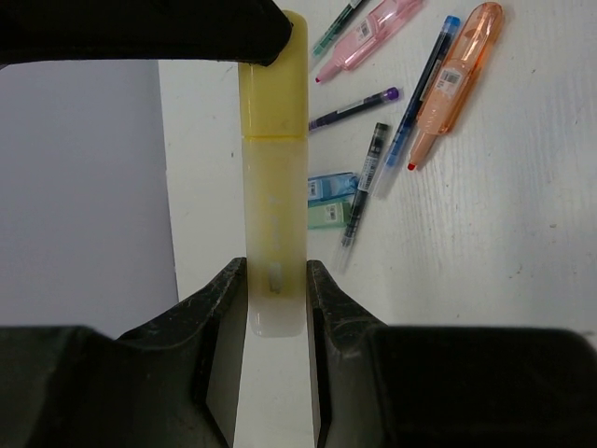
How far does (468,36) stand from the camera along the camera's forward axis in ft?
0.79

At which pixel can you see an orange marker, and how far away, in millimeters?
(457, 78), 245 millimeters

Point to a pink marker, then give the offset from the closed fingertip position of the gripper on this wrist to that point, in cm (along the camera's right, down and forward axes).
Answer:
(368,38), offset (6.9, -17.1, 14.9)

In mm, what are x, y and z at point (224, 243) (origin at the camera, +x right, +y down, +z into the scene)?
(-94, 22, 514)

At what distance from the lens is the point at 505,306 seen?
0.24 metres

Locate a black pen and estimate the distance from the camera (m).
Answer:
(364, 182), 0.315 m

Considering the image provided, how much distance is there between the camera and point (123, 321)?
0.63 m

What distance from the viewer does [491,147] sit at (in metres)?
0.24

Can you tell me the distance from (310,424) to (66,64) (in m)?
0.66

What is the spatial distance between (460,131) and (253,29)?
198 mm

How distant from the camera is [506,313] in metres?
0.24

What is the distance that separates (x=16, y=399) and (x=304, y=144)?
114mm

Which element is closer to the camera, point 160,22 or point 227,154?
point 160,22

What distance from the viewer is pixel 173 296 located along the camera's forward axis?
689 mm

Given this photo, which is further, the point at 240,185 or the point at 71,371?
the point at 240,185

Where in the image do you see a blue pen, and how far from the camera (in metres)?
(424, 89), 0.270 metres

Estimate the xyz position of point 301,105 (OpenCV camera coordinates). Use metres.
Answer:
(0.004, -0.043, 0.128)

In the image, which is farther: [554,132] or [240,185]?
[240,185]

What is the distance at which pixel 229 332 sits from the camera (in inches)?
3.95

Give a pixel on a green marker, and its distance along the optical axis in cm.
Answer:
[326,215], 34.3 cm

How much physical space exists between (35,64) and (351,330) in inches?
27.77

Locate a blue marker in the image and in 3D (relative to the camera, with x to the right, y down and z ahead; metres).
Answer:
(331,187), at (0.038, -0.038, 0.344)

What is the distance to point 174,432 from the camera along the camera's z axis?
65 mm
